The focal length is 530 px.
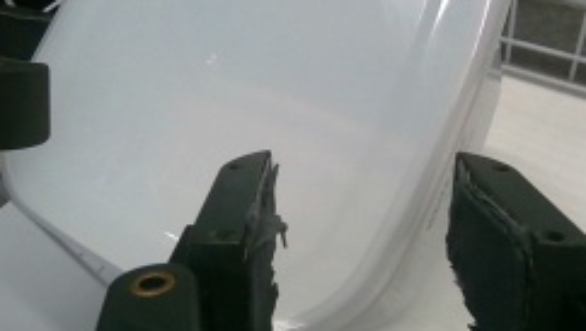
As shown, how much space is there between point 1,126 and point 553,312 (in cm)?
14.4

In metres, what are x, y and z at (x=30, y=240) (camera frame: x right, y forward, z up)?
(-0.234, 0.480, -0.067)

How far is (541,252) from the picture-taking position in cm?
6.9

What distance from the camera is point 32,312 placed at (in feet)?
1.417

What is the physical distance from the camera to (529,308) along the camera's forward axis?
0.237 ft

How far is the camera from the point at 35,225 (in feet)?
1.606

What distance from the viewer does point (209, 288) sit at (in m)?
0.075

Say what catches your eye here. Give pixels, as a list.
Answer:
- container (255, 71)

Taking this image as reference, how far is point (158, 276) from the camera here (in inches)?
2.77

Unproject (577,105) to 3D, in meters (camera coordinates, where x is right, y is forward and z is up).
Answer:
(0.110, 0.198, 0.023)

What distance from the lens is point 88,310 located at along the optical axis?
0.422 metres

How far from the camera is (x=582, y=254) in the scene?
0.225ft
